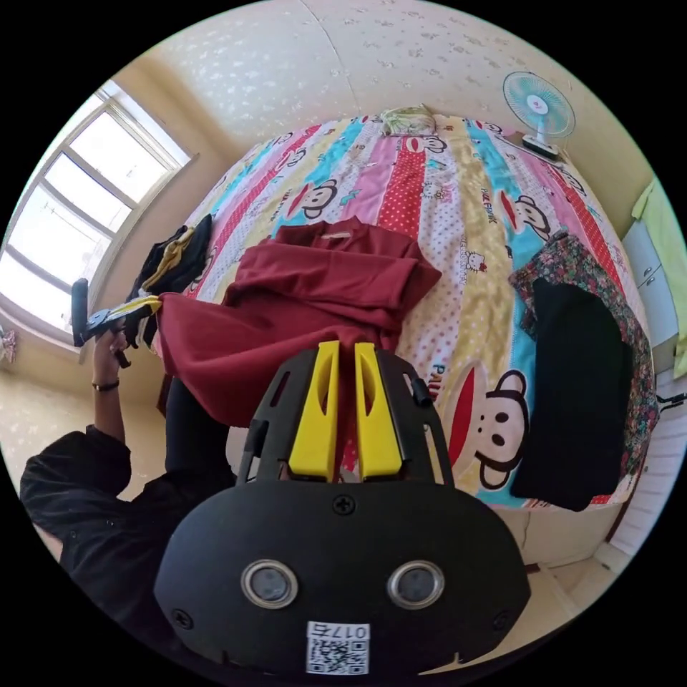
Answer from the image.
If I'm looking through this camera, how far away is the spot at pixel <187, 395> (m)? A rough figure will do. about 0.49m
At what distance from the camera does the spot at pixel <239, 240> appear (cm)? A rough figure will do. about 60cm
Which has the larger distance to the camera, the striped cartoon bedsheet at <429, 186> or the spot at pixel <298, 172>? the spot at pixel <298, 172>
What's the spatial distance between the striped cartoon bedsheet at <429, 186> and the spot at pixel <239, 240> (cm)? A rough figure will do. about 65cm
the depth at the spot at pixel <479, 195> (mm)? about 379mm
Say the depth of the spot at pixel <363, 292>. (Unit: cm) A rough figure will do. about 36cm
